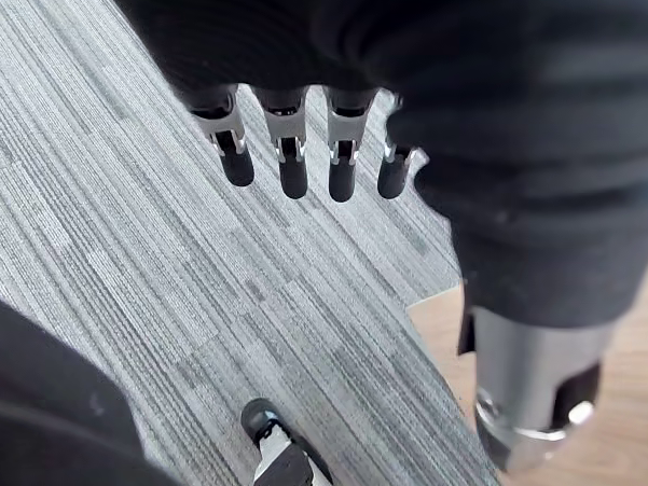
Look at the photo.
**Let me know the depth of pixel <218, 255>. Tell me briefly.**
I'd say 58.4 cm.

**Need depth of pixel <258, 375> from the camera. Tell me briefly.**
The depth is 52.9 cm.

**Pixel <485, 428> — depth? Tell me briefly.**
Maybe 7.1 cm.

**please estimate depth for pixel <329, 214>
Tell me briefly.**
Maybe 65.5 cm.

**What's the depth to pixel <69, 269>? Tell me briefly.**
I'd estimate 53.1 cm.

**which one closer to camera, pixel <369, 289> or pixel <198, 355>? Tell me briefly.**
Pixel <198, 355> is nearer the lens.

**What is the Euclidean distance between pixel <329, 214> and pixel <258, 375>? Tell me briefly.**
My estimate is 32.3 cm.

